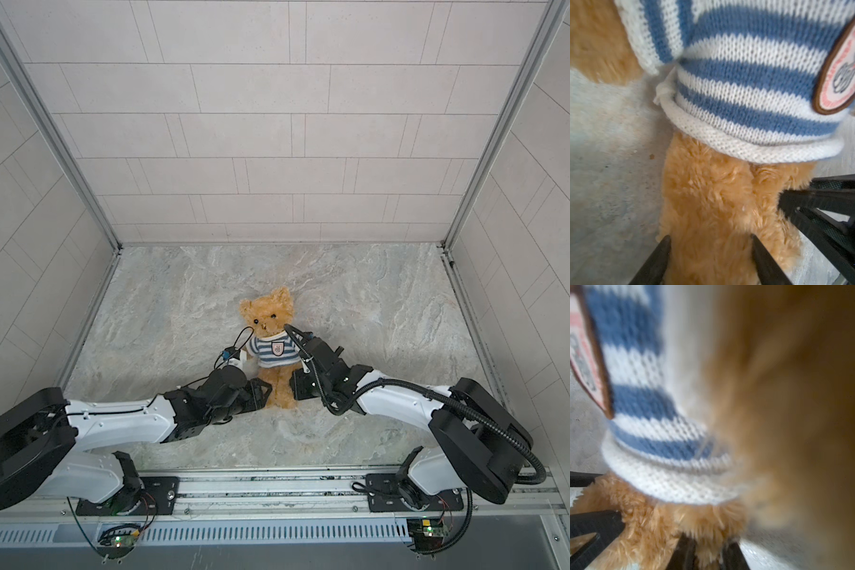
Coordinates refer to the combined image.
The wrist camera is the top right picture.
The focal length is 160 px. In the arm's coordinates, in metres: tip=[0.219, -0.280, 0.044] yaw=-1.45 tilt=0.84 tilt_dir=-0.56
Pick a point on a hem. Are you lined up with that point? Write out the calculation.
Hem: pixel (748, 145)
Where the gripper would land if lowered vertically: (707, 243)
Error right in the image ≈ 0.003 m
Error up in the image ≈ 0.050 m
Image right, in the arm's axes = (cos(yaw), sin(yaw)) = (cos(-1.45), sin(-1.45)) = (0.121, -0.993)
Image up, in the arm's axes = (-sin(yaw), cos(yaw)) = (0.993, 0.121)
Move = error right × image right + error up × image up = 0.003 × (0.121, -0.993) + 0.050 × (0.993, 0.121) = (0.050, 0.003) m
New position = tip + move = (0.219, -0.280) + (0.050, 0.003) = (0.269, -0.277) m
Distance to move = √(0.050² + 0.003²) = 0.050 m
Lined up (within 0.02 m)? 0.050 ≥ 0.02, so no
